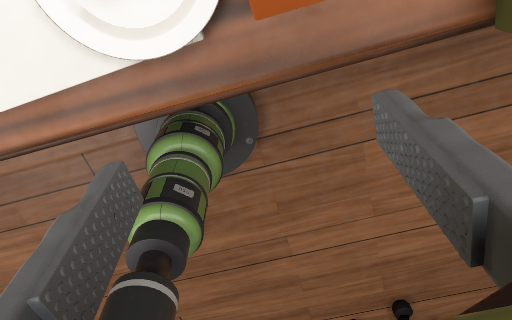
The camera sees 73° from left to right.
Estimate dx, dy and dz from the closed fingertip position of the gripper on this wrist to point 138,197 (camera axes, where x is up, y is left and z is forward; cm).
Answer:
(-2.0, 4.8, 0.4)

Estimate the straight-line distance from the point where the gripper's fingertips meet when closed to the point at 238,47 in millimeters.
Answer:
240

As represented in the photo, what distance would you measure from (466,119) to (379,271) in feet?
2.544

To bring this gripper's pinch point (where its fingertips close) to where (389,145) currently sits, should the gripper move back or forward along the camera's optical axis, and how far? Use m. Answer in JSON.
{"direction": "back", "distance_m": 0.019}

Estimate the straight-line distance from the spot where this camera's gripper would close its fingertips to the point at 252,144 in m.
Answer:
1.068

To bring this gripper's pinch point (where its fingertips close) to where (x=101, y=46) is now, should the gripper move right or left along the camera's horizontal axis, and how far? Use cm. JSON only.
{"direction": "left", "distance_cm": 14.5}

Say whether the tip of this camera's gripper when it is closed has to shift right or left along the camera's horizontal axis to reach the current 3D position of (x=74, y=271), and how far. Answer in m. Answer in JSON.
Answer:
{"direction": "left", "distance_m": 0.050}

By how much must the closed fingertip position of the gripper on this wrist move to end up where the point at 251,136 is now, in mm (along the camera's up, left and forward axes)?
(77, 13, 1052)

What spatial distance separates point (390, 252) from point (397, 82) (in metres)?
0.783

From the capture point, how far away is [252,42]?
35.6 centimetres

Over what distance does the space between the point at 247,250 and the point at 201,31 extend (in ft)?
4.229

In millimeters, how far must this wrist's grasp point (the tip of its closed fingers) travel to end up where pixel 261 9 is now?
160

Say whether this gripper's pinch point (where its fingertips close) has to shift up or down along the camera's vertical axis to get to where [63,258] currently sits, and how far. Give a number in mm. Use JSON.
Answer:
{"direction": "down", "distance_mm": 32}

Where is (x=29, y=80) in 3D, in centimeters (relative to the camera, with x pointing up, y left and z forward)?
(8.2, 23.3, 35.8)

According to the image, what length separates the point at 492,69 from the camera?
1149 mm

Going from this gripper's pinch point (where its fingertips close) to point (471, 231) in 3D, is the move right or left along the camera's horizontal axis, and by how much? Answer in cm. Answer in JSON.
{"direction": "right", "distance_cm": 5.2}

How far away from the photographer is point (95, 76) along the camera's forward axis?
1.172 ft

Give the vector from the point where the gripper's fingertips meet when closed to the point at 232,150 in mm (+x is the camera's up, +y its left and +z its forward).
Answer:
(30, 80, 1077)

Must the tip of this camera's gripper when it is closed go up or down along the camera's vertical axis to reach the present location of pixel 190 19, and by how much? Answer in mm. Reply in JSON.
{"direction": "up", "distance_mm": 127}

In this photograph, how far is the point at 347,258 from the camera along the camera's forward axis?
61.30 inches
